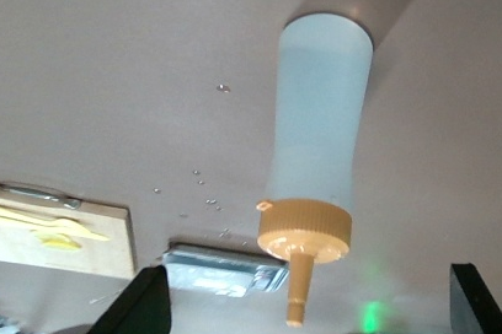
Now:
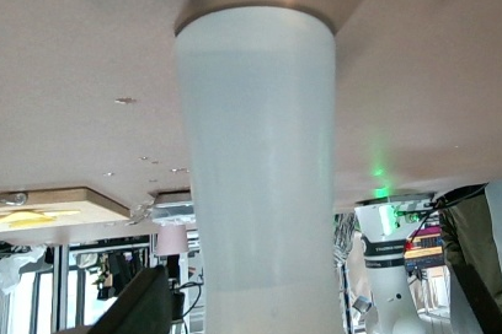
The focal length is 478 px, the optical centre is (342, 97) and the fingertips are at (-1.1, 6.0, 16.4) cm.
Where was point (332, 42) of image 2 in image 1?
[371, 56]
